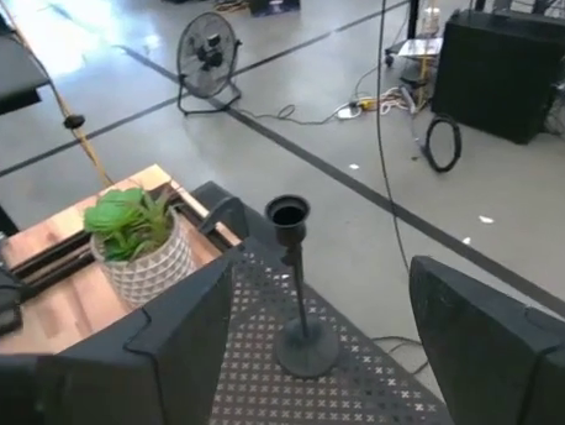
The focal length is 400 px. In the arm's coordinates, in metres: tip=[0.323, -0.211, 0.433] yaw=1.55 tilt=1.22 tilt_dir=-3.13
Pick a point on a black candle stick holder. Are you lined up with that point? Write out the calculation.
Black candle stick holder: at (305, 344)
Going straight down, the gripper lands: below the image
Offset right in the image ≈ -0.017 m
Offset up in the image ≈ 0.149 m
Image right, in the arm's axes = (cos(yaw), sin(yaw)) = (cos(1.55), sin(1.55)) = (0.021, 1.000)
Image up, in the arm's axes = (-sin(yaw), cos(yaw)) = (-1.000, 0.021)
Move = offset right × image right + offset up × image up = -0.017 × (0.021, 1.000) + 0.149 × (-1.000, 0.021) = (-0.149, -0.014) m
New position = tip + move = (0.323, -0.211) + (-0.149, -0.014) = (0.174, -0.225) m
Length of the move = √((-0.149)² + (-0.014)²) = 0.150 m
Lined up (within 0.02 m)? 0.150 ≥ 0.02, so no
